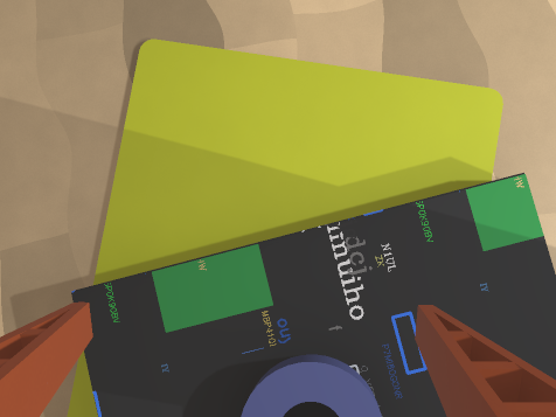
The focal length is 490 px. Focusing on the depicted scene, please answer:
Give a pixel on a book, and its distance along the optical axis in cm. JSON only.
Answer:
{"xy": [334, 305], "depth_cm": 25.0}

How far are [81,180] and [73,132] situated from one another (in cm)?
3.0

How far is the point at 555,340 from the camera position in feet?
0.779

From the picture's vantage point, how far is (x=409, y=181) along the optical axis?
0.277 meters

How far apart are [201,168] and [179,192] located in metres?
0.019

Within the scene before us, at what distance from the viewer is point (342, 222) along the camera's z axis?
25.4 cm

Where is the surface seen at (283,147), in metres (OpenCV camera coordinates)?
(0.003, -0.035, 0.287)

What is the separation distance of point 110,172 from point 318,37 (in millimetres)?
147

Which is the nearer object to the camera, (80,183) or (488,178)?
(488,178)

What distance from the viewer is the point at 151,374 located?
25.6 centimetres

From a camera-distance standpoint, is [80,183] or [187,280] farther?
[80,183]

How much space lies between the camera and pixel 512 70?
0.922 ft

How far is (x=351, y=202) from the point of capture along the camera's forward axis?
279 mm

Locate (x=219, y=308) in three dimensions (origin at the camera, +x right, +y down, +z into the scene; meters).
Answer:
(-0.031, 0.053, 0.256)

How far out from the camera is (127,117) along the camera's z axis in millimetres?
298

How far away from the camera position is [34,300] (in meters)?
0.295

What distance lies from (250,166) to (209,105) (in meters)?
0.044
